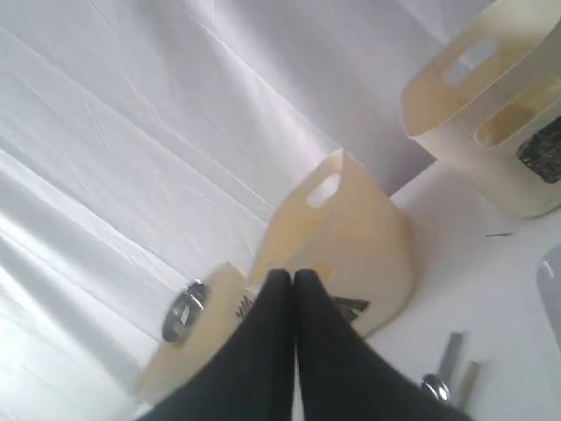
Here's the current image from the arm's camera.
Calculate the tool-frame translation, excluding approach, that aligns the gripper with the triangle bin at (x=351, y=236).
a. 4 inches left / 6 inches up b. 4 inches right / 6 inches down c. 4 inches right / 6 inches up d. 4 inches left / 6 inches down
b
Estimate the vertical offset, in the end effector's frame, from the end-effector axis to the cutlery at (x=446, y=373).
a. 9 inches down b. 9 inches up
a
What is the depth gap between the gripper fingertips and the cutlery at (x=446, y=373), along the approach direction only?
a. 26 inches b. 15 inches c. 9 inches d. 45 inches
c
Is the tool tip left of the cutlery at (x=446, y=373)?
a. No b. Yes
b
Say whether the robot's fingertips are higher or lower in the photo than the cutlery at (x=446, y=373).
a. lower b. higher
b
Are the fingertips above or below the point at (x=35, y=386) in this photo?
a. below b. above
b
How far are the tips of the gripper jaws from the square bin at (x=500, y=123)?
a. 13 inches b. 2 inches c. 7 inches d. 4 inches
a
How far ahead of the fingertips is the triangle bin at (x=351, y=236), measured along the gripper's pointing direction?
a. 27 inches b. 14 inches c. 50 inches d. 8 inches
b
